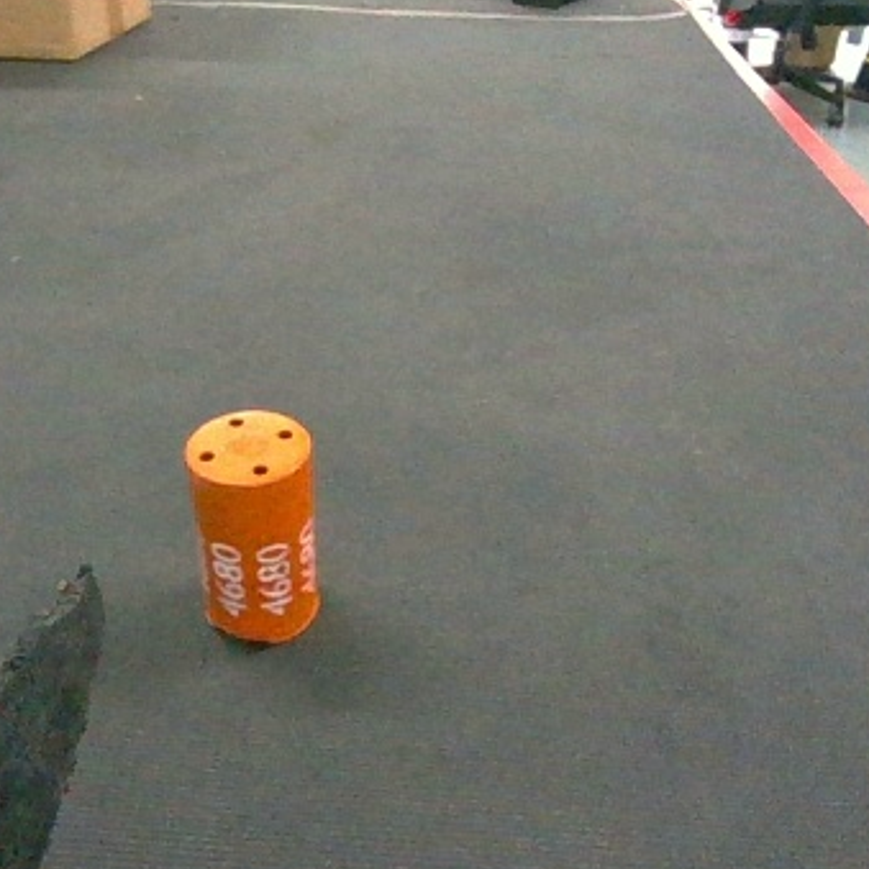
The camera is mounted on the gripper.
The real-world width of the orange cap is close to 1.6 inches.
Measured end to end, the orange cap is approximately 3.4 inches.
